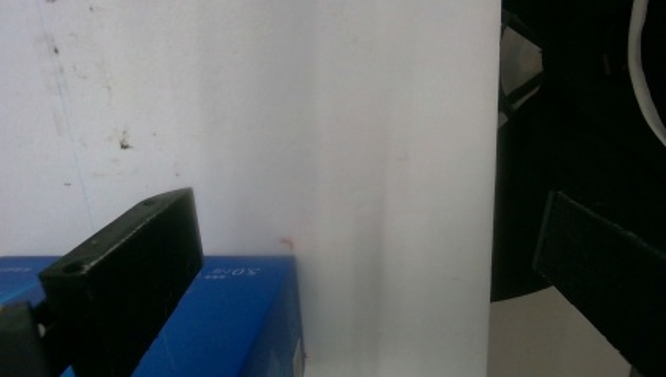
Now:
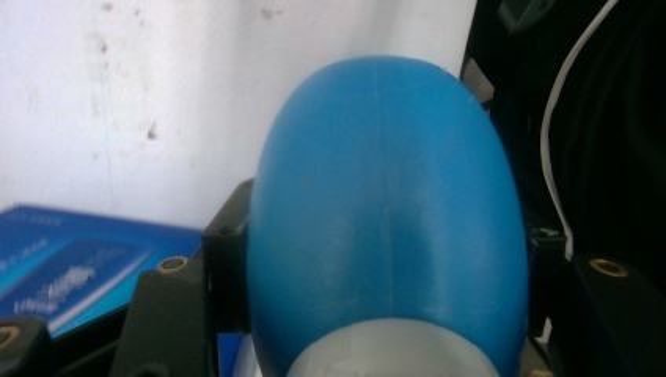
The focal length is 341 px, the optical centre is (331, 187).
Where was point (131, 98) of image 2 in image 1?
[94, 103]
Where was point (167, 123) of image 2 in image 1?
[139, 126]
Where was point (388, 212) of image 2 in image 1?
moved
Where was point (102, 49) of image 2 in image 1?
[55, 51]
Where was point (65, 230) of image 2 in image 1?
[30, 276]
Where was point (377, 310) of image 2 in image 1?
moved
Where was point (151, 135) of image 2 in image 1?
[124, 145]
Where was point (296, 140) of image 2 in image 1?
moved
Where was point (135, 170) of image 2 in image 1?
[113, 192]
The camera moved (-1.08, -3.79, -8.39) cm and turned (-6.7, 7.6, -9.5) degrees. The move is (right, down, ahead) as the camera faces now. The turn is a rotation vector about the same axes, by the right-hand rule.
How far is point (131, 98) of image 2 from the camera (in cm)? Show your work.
In image 1: (94, 103)
Lens distortion: small
With the camera's turn undone = (94, 103) rotated by (6.7, -7.6, 9.5) degrees = (30, -2)
Parallax in x = 30 - 131 = -101 px
Pixels from centre = 30 - 331 = -301 px
Depth = (focal length × move right - pixels from centre × move ahead) / parallax = (341 × (-1.08) - (-301) × (-8.39)) / (-101) = (-368.28 - 2525.39) / (-101) = -2893.67 / (-101) = 28.7 cm
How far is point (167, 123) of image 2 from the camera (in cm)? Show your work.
In image 1: (139, 126)
Lens distortion: small
With the camera's turn undone = (139, 126) rotated by (6.7, -7.6, 9.5) degrees = (84, 37)
Parallax in y = 37 - 123 = -86 px
Pixels from centre = 37 - 187 = -150 px
Depth = (focal length × move down - pixels from centre × move ahead) / parallax = (341 × (-3.79) - (-150) × (-8.39)) / (-86) = (-1292.39 - 1258.5) / (-86) = -2550.89 / (-86) = 29.7 cm
